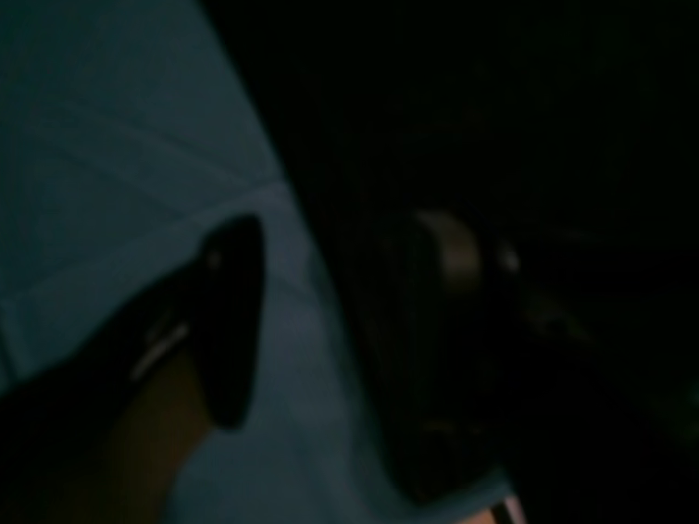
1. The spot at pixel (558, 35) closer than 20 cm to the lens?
no
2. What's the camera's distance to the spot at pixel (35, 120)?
25.7 cm
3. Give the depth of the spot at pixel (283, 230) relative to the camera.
24.2 cm
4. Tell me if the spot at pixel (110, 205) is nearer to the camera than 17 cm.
no
